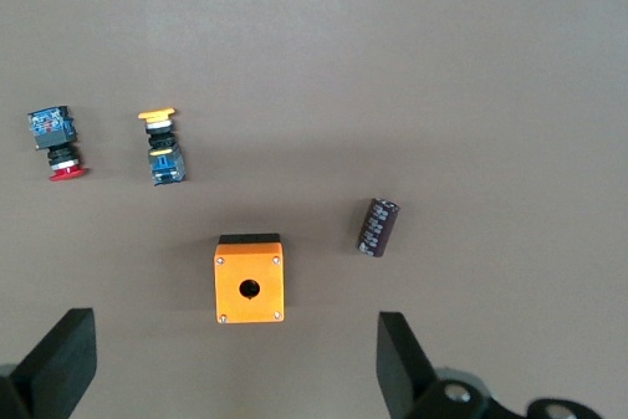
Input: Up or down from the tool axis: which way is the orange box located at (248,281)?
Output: down
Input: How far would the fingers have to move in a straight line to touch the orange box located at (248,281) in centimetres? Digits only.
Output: 36.8
